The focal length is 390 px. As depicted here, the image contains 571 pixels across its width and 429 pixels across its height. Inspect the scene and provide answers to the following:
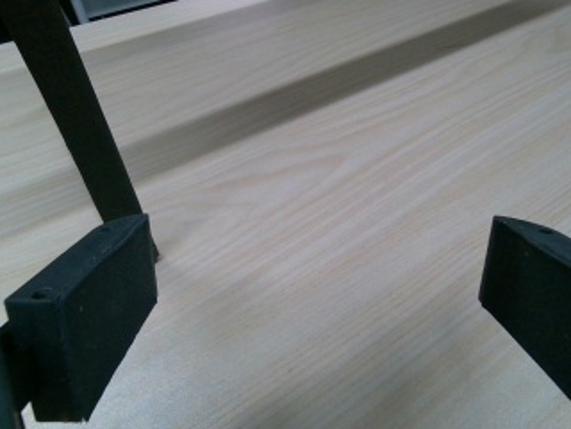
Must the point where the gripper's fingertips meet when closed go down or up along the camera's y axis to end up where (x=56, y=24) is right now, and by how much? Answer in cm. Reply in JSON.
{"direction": "up", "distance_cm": 6.6}

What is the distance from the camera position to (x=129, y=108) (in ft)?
0.953

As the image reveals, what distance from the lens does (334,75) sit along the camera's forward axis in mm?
321

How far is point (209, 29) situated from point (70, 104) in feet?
1.016

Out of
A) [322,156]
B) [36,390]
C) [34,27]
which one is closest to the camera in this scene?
[36,390]

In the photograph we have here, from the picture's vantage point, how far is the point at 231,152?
0.250 meters

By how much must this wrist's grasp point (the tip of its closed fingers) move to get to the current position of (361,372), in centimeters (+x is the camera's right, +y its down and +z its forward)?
(2.0, 5.4, 3.6)

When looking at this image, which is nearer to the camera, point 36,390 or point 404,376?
point 36,390

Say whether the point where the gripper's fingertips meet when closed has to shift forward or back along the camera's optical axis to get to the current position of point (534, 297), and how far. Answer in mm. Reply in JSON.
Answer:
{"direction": "back", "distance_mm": 32}

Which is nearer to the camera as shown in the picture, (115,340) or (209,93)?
(115,340)

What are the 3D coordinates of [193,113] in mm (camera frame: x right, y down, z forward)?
(-67, -74, 283)

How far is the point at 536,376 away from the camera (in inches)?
5.76

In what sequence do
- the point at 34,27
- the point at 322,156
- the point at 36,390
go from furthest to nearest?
the point at 322,156 → the point at 34,27 → the point at 36,390

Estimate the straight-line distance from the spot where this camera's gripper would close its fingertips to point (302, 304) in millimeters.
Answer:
67

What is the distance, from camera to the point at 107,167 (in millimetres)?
151

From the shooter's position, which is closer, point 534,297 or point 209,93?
point 534,297

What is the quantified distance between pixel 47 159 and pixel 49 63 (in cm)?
15.3

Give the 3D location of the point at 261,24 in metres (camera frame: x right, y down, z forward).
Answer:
(-0.025, -0.201, 0.407)

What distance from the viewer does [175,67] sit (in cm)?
33.9

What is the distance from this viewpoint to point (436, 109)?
0.279 metres

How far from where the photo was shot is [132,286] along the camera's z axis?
0.287ft

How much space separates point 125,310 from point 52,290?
0.068 feet

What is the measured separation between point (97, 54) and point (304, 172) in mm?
260

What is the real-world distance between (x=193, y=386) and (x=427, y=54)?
1.081 feet

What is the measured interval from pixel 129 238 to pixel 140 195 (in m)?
0.148

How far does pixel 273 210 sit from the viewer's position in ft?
0.695

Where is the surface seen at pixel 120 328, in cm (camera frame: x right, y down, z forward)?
(-3.5, 2.4, 8.2)
